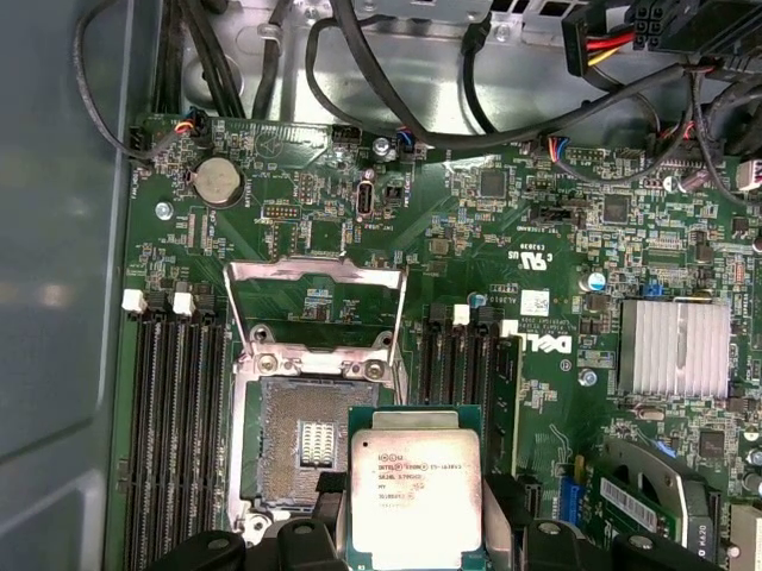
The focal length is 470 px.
Prompt: If the image were flipped top to bottom before planning, on which side, right or left, would the silver heatsink appear?
Options: right | left
Response: right

Prompt: If a curtain were drawn across the photo starting from the left edge, would the silver heatsink be hidden before the centre is?
Options: no | yes
Response: no

